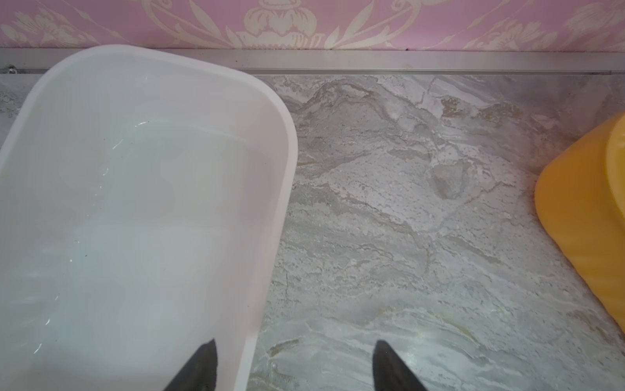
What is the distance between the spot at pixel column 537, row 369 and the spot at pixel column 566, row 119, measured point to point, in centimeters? About 19.5 cm apart.
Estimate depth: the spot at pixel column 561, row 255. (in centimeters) The depth is 21.8 cm.
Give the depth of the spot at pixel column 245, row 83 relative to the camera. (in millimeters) It's roughly 162 mm from the lens.
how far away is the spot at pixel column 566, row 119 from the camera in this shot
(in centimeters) Depth: 24.9 cm.
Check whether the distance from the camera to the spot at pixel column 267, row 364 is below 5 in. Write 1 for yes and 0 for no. 0
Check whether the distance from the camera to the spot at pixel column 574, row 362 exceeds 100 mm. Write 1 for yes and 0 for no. 1
